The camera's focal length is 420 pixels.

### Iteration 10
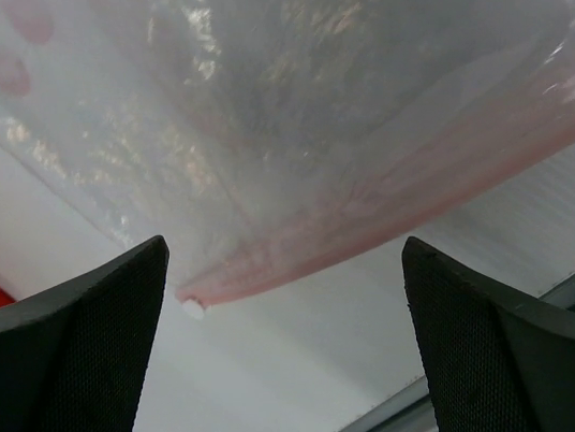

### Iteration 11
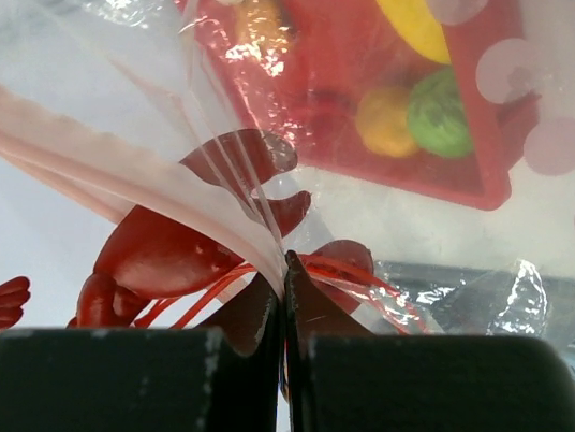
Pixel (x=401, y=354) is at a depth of 33 mm.
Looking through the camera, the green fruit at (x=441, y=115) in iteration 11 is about 301 mm away.
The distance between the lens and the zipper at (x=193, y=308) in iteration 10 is 286 mm.
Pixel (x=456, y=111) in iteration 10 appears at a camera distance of 163 mm.
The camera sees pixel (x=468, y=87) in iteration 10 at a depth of 158 mm.
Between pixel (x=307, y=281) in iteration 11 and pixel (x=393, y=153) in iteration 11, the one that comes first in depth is pixel (x=307, y=281) in iteration 11.
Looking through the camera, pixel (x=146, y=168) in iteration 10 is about 241 mm away.
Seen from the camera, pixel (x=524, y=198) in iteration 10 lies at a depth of 170 mm.
